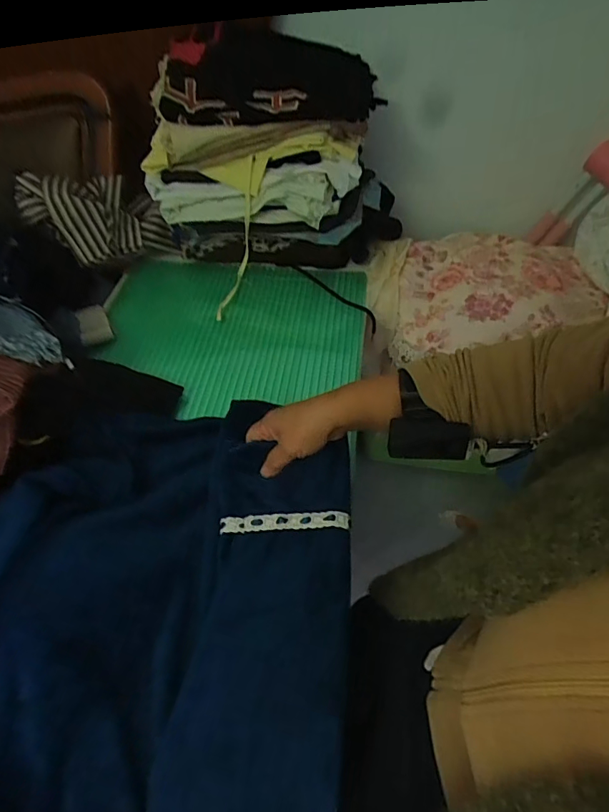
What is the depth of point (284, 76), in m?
0.593
